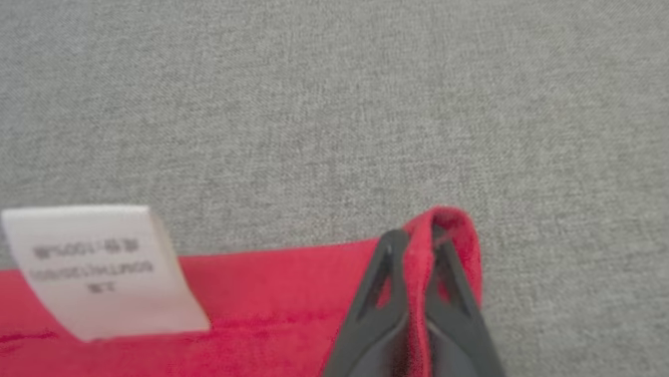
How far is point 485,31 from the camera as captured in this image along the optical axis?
0.144m

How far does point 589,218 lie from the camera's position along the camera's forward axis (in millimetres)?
102

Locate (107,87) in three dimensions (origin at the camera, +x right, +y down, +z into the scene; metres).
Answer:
(-0.070, -0.031, 0.164)

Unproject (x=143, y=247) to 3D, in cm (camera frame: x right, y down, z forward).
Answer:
(-3.2, 1.0, 8.9)

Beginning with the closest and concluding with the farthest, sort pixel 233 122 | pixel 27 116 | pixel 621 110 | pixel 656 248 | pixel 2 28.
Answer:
pixel 656 248, pixel 621 110, pixel 233 122, pixel 27 116, pixel 2 28

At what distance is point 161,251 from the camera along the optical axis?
3.54 inches

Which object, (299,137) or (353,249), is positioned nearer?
(353,249)

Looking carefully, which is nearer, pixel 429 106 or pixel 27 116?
pixel 429 106

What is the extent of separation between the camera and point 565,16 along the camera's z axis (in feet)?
0.461

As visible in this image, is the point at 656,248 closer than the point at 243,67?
Yes

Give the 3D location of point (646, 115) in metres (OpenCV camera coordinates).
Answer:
(0.078, -0.019, 0.114)

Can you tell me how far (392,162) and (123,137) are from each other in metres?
0.078

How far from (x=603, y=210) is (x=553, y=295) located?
24 mm

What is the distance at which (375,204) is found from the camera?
4.55 inches

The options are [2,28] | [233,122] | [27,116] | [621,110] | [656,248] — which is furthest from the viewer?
[2,28]

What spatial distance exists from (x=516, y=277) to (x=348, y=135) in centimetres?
5.7

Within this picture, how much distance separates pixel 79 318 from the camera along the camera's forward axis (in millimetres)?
101

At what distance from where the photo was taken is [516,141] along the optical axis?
11.7 centimetres

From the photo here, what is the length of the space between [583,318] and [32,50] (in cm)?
19.6

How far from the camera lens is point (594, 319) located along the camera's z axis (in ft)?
0.296

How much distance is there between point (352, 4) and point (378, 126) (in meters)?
0.057

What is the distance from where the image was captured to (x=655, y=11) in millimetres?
135

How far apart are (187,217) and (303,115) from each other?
4.0 centimetres
